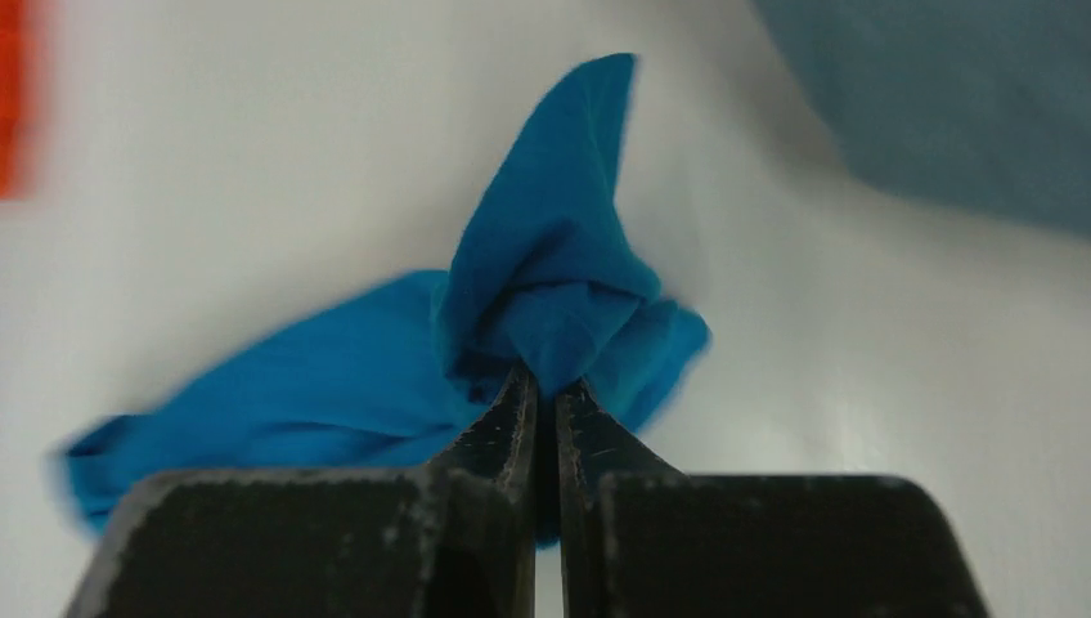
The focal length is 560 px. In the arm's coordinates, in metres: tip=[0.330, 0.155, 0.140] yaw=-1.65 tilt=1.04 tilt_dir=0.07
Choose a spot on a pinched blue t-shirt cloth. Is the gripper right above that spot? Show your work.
Pinched blue t-shirt cloth: at (366, 385)
Spot straight below the gripper: (615, 381)
Offset right in the picture ≈ -0.128 m
Offset up in the picture ≈ -0.002 m
Picture right, in the arm's axes = (cos(yaw), sin(yaw)) = (cos(-1.65), sin(-1.65)) = (-0.079, -0.997)
Picture up, in the arm's axes = (-sin(yaw), cos(yaw)) = (0.997, -0.079)
Move = offset right * picture right + offset up * picture up = -0.128 * (-0.079, -0.997) + (-0.002) * (0.997, -0.079) = (0.008, 0.128) m
Goal = tip + move = (0.330, 0.155) + (0.008, 0.128) = (0.338, 0.283) m
Distance to move = sqrt(0.008^2 + 0.128^2) = 0.128 m
Lined up (within 0.02 m)? 0.128 >= 0.02, so no
